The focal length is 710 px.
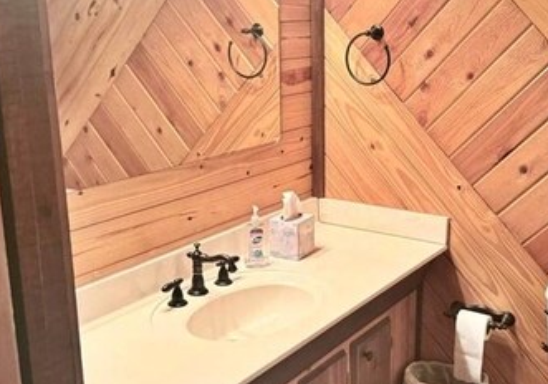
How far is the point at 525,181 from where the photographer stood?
2.32 metres

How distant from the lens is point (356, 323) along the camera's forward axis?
2195 mm

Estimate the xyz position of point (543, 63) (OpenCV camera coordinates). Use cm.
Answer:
(86, -41, 220)

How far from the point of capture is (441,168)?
248 cm

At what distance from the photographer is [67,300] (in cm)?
107

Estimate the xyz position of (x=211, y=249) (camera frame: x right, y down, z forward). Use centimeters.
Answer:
(-20, 19, 233)

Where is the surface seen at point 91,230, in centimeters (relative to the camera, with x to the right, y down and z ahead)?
(-49, 11, 197)

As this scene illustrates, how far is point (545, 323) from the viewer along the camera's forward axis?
2357 millimetres

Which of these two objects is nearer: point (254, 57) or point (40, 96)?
point (40, 96)

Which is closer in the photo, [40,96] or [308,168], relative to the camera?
[40,96]

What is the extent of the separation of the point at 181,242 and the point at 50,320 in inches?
48.5

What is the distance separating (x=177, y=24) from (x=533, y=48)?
3.68 feet

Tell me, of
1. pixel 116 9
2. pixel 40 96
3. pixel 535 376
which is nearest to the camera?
pixel 40 96

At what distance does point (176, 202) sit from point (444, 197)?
0.95 meters

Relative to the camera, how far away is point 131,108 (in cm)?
204

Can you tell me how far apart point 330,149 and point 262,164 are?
34 cm

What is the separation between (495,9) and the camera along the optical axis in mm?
2253

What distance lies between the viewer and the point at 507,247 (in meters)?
2.39

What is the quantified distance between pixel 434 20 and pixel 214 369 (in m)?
1.40

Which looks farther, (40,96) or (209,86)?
(209,86)

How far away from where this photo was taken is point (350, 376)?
222cm

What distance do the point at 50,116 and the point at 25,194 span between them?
11cm

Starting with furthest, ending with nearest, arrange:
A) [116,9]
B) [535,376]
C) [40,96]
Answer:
1. [535,376]
2. [116,9]
3. [40,96]
